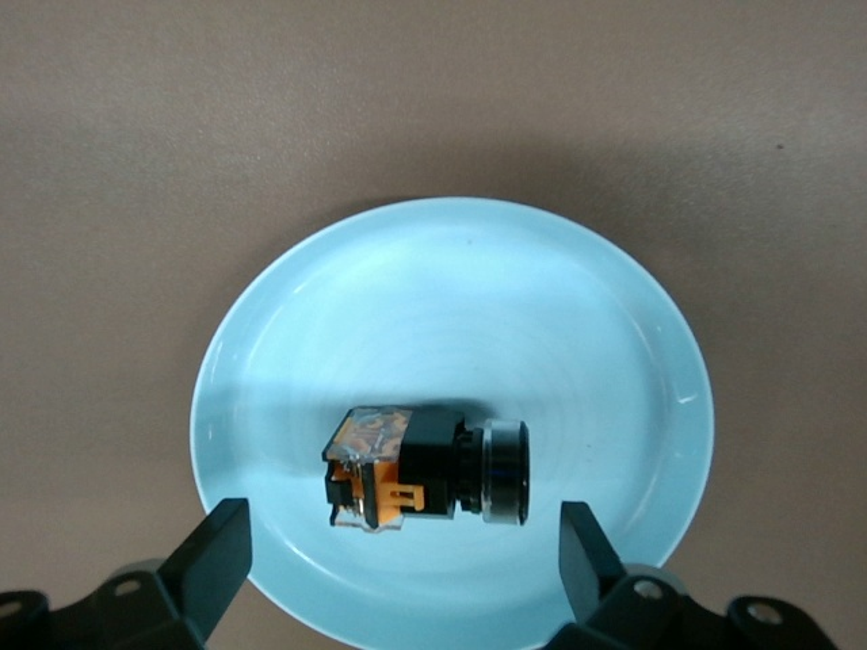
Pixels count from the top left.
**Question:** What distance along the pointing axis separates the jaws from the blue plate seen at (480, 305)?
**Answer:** 3.0 centimeters.

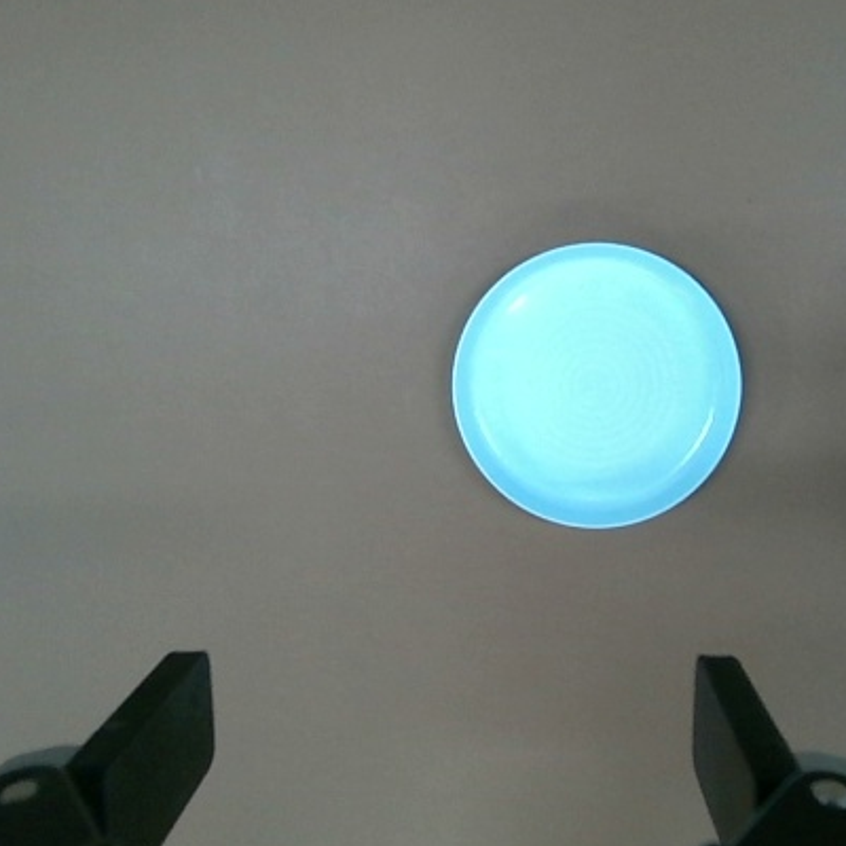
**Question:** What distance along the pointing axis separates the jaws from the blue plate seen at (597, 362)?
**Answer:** 38.6 centimeters.

